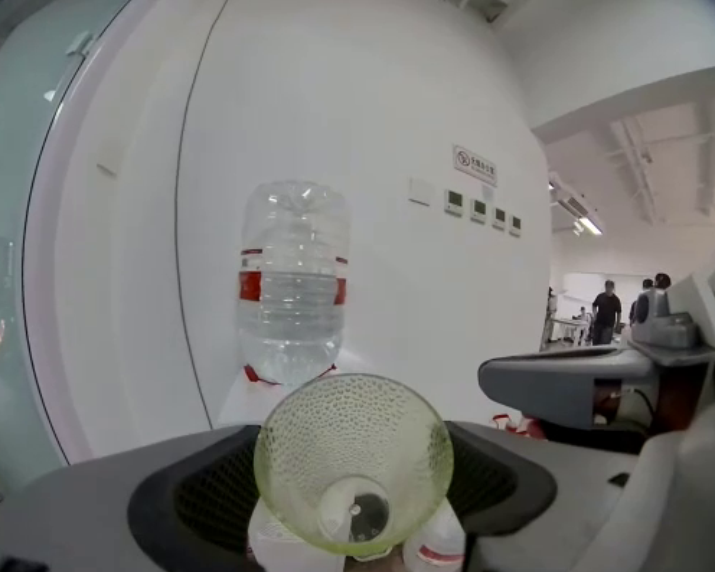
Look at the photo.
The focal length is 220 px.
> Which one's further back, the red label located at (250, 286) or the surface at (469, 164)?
The surface at (469, 164)
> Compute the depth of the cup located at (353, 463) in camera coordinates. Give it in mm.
87 millimeters
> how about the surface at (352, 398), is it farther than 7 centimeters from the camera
Yes
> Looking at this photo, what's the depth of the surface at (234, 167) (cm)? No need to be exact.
56 centimeters
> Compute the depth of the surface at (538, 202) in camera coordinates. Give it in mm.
1018 millimeters
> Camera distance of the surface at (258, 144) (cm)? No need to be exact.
58 centimeters
